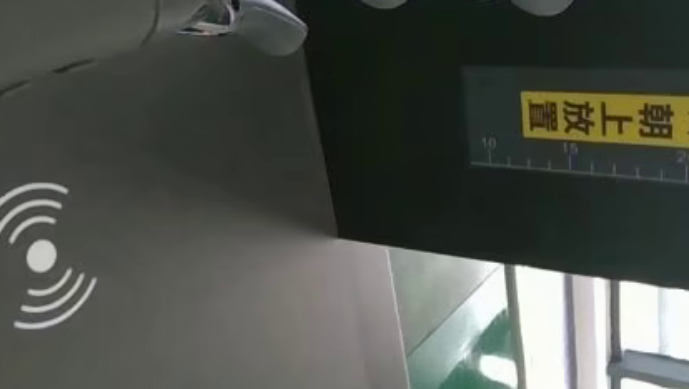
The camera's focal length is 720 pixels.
Input: How much more distant from the viewpoint is the spot at (410, 185) than the spot at (628, 27)? Measure in m. Digits only.
Output: 0.095
Input: Depth reading at the spot at (598, 39)? Measure in m. Digits only.
Output: 0.283
Input: Find the depth of the spot at (433, 90). Measure in m. Digits only.
Output: 0.339
Input: How far is the spot at (598, 39) from the spot at (628, 27)? Measure in m. Digits only.
Output: 0.013
Input: How far does the spot at (526, 190) lie from the point of view of this shot? Measure in m. Digits only.
Output: 0.328
